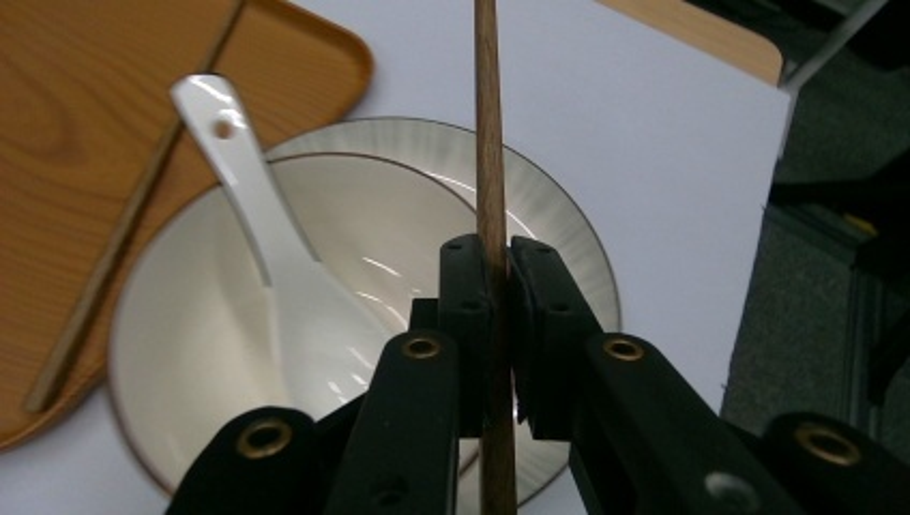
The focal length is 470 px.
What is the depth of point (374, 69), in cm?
28.3
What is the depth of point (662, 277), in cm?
24.4
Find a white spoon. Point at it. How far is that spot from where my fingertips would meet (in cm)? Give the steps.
Where the fingertips would meet: pixel (491, 284), depth ≈ 11.2 cm
White spoon: pixel (327, 325), depth ≈ 16.5 cm
Ahead = object depth − fingertip depth = 16.5 − 11.2 = 5.3 cm
Right of the fingertips ≈ -5.4 cm
Down from the fingertips ≈ 1.7 cm
Straight-line distance = √(ahead² + right² + down²) = √(5.3² + (-5.4)² + 1.7²) = 7.8 cm
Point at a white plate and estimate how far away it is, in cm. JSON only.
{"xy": [194, 374], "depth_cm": 14.7}
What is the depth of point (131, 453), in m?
0.12
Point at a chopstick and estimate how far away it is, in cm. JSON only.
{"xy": [41, 393], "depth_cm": 17.4}
